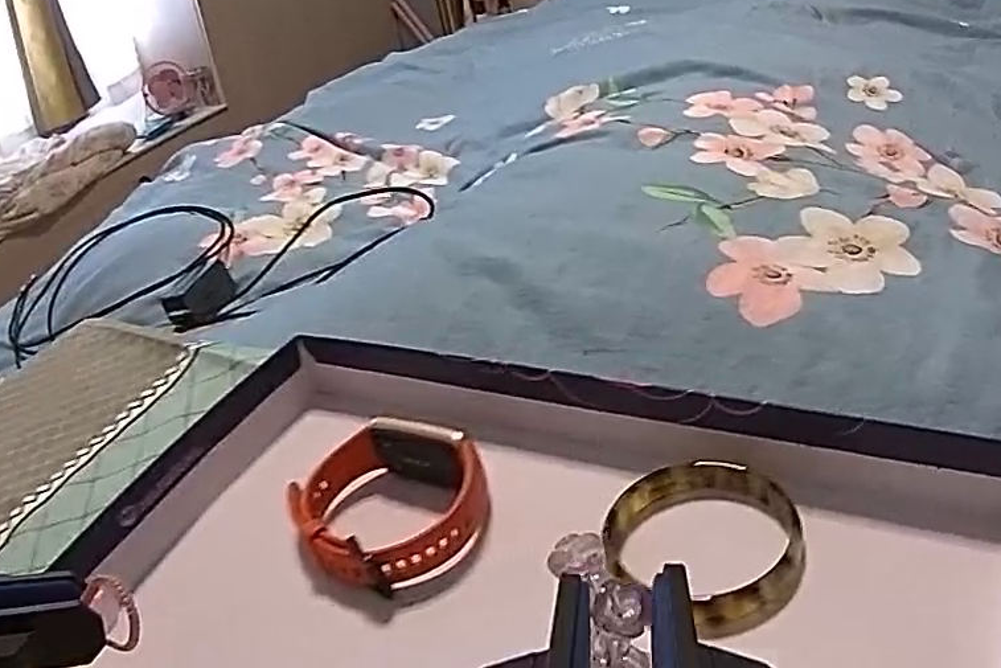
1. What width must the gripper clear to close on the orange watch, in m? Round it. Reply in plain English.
Maybe 0.07 m.
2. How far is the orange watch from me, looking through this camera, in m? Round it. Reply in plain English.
Roughly 0.29 m from the viewpoint.
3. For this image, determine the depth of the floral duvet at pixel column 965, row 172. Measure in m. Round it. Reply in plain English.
The floral duvet sits about 0.67 m away.
